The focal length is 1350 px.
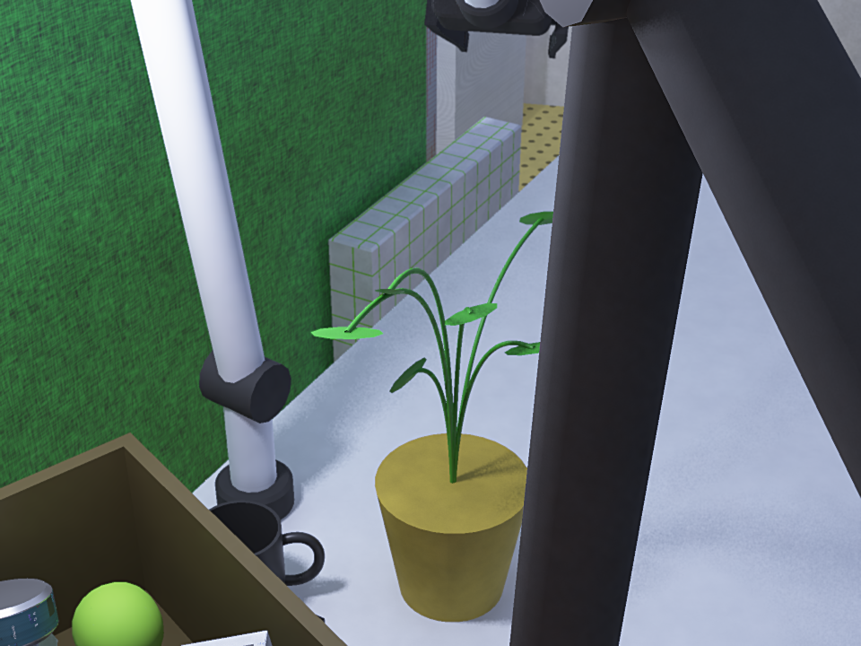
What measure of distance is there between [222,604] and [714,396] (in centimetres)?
65.2

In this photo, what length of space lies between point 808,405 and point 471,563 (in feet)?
1.699

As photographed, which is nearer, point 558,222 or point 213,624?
point 558,222

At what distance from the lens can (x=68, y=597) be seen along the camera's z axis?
1.185 metres

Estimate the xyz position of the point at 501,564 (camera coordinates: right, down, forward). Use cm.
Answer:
(6.3, 21.2, 118.8)

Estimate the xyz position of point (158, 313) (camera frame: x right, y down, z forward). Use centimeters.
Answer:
(-37.1, -1.3, 184.1)

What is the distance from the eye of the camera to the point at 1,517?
1100 mm

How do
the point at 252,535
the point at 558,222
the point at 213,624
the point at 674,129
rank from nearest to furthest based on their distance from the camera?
the point at 674,129, the point at 558,222, the point at 213,624, the point at 252,535

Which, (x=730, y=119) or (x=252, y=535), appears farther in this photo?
(x=252, y=535)

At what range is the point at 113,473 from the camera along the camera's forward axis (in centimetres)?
115.7

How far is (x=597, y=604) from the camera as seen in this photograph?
752mm

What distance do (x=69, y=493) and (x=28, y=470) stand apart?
587 mm

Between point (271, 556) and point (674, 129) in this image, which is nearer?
point (674, 129)

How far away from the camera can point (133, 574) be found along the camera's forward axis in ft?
4.014

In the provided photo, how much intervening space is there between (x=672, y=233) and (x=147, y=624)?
62.8cm

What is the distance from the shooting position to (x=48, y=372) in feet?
5.484

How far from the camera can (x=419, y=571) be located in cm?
117.7

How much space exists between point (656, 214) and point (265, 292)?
4.980ft

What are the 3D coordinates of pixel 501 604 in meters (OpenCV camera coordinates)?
(0.065, 0.257, 1.233)

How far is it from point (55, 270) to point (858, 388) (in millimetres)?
1332

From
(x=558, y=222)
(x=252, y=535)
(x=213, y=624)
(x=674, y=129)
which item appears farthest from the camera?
(x=252, y=535)

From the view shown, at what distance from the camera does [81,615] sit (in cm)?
106.2

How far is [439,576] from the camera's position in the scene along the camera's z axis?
1171 mm
